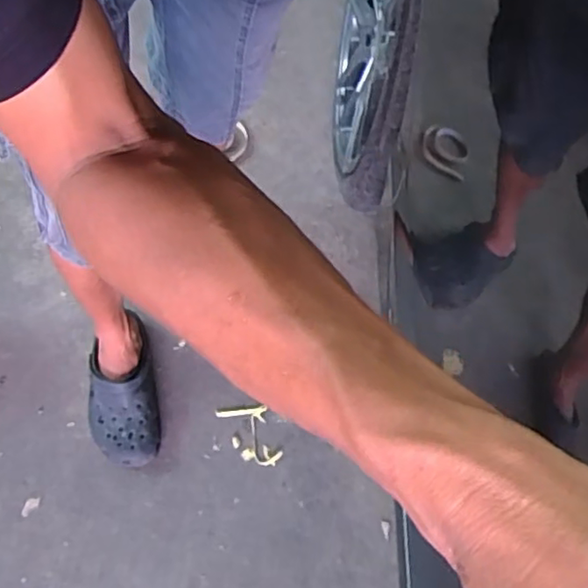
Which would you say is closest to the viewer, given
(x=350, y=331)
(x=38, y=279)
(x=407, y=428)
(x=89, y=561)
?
(x=407, y=428)

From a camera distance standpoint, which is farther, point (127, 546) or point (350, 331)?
point (127, 546)

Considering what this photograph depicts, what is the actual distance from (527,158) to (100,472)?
756 mm

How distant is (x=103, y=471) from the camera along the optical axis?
954 millimetres

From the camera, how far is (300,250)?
0.823 ft

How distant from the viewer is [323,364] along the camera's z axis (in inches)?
8.41

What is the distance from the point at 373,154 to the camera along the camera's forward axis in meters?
0.941

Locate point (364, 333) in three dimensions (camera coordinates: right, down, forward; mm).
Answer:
(24, 14, 224)

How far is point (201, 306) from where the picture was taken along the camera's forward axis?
240mm

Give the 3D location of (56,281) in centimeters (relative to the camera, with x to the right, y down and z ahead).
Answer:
(-45.0, -2.3, 111.2)

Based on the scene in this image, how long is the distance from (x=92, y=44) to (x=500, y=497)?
0.219m

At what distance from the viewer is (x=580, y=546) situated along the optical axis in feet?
0.543

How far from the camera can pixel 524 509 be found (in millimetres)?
175

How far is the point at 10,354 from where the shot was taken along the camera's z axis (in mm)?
1016

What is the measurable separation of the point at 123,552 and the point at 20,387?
32.2 centimetres

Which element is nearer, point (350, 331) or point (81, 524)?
point (350, 331)

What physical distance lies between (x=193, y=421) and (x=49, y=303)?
350mm

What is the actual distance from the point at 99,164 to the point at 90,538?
0.812 m

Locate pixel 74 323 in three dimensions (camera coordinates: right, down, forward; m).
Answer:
(-0.401, 0.054, 1.078)

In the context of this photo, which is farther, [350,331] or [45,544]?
[45,544]

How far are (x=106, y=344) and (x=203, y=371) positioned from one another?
0.183m

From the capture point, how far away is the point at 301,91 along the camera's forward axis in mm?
1371

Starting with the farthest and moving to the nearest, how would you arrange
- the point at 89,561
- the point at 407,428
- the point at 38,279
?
the point at 38,279, the point at 89,561, the point at 407,428
